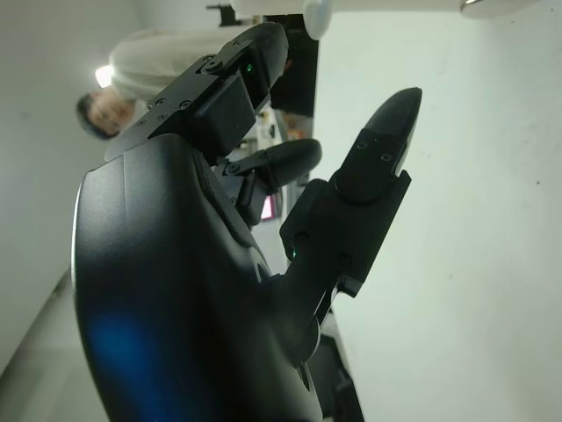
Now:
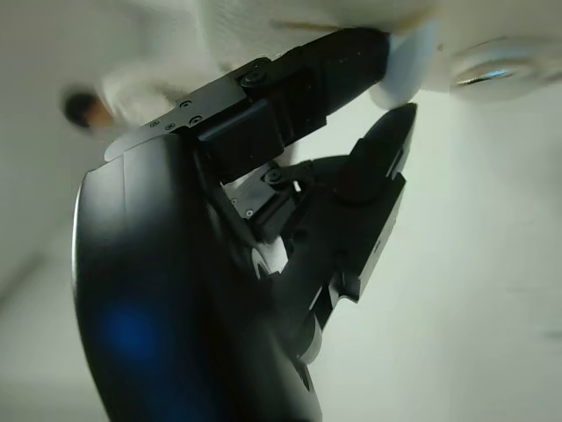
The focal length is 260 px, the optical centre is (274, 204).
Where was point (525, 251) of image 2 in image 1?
out of view
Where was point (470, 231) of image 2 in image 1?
[544, 106]
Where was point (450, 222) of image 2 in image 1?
[523, 103]
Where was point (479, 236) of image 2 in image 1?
[553, 108]
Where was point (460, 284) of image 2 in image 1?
[534, 160]
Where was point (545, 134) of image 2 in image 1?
out of view
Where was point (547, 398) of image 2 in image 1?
out of view
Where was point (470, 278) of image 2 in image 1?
[544, 151]
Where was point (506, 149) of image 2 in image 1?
out of view
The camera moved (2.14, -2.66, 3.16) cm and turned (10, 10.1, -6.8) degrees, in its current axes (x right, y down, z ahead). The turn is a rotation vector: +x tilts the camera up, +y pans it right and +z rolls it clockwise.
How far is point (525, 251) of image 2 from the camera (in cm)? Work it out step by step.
In image 1: out of view, so can't triangulate
Depth: about 12.2 cm
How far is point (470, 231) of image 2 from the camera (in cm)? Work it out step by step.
In image 1: (544, 106)
Lens distortion: too large to triangulate
Depth: about 14.8 cm
